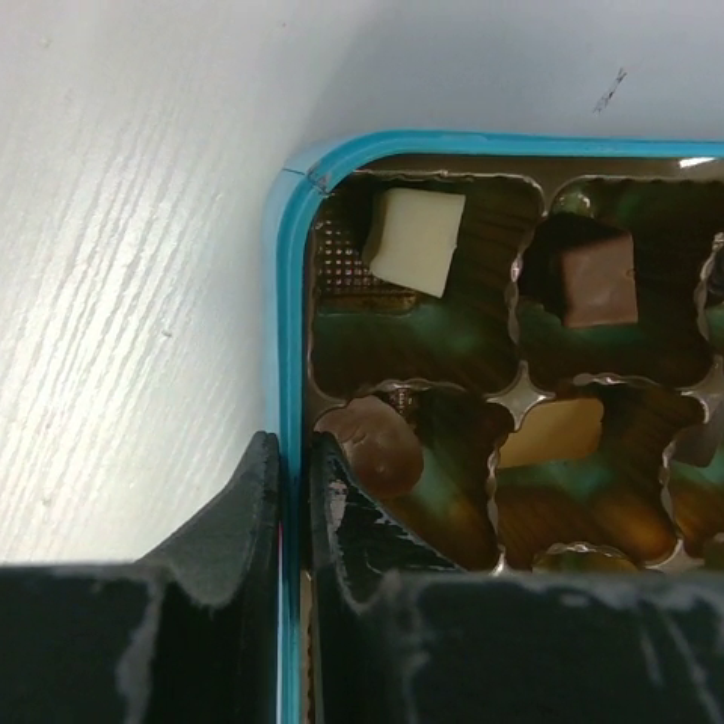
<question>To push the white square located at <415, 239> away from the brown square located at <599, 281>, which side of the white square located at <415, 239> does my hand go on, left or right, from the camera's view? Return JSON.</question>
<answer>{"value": "right"}</answer>
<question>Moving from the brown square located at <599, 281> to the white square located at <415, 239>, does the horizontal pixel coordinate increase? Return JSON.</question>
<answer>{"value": "no"}</answer>
